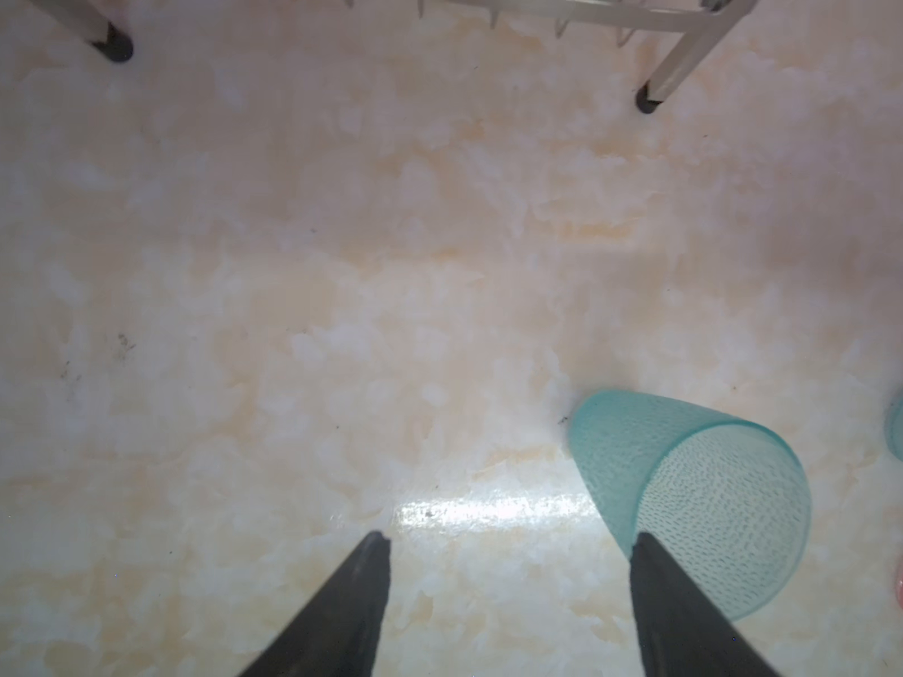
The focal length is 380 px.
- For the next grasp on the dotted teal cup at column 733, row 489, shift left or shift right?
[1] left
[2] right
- [2]
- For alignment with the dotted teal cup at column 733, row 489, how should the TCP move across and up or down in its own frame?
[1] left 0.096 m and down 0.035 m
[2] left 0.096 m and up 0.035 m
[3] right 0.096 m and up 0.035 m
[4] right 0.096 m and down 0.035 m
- [4]
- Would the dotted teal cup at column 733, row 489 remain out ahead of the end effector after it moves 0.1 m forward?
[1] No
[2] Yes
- [1]
